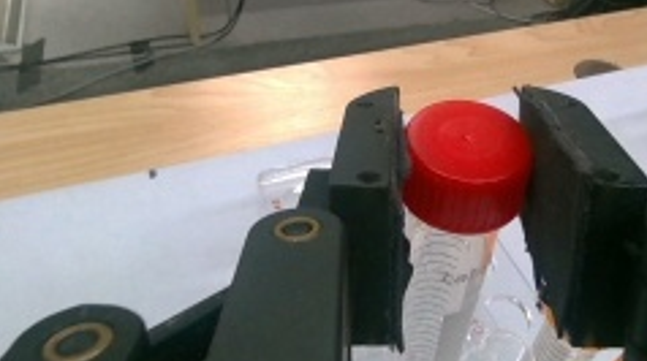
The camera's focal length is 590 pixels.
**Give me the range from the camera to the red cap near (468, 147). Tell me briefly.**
It's roughly 4.0 in from the lens.

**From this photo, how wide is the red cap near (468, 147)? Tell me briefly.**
Probably around 0.8 in.

